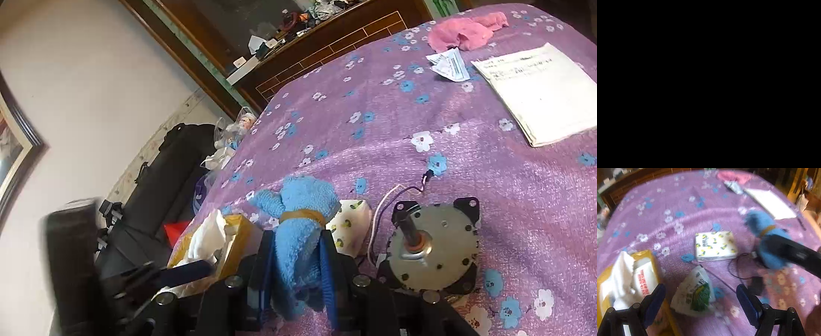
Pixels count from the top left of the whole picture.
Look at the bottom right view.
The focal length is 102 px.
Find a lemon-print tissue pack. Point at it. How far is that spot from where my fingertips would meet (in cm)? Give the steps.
Where the fingertips would meet: pixel (700, 282), depth ~ 13.1 cm
Lemon-print tissue pack: pixel (715, 245), depth ~ 17.8 cm
Forward = object depth - fingertip depth = 17.8 - 13.1 = 4.7 cm
Right of the fingertips ~ 2.5 cm
Down from the fingertips ~ -5.3 cm
Total distance = sqrt(forward**2 + right**2 + down**2) = sqrt(4.7**2 + 2.5**2 + (-5.3)**2) = 7.5 cm
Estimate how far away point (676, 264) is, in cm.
18.9
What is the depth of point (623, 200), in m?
0.353
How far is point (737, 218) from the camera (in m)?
0.234
